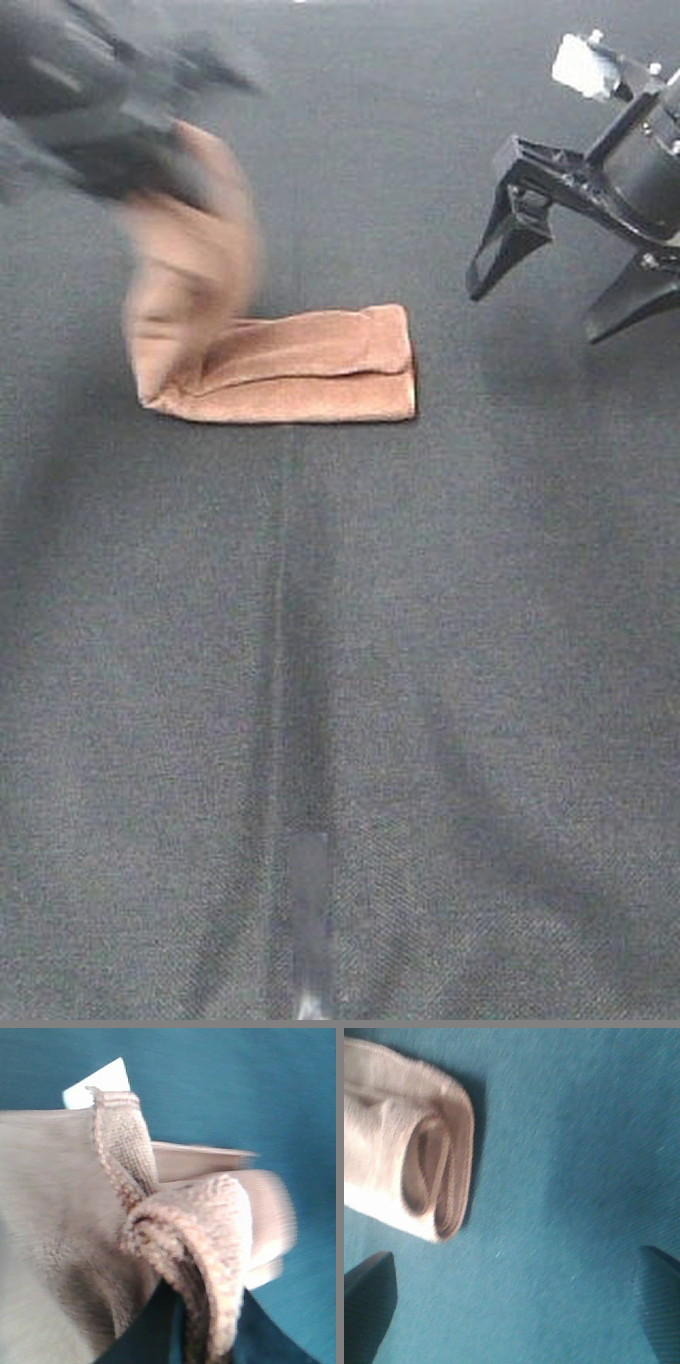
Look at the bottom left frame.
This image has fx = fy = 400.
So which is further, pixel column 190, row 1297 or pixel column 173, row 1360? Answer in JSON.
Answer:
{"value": "pixel column 190, row 1297"}
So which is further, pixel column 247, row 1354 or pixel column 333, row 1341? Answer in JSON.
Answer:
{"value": "pixel column 333, row 1341"}
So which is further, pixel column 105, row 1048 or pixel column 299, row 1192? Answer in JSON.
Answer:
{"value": "pixel column 299, row 1192"}
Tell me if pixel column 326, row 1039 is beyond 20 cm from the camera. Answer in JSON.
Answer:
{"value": true}
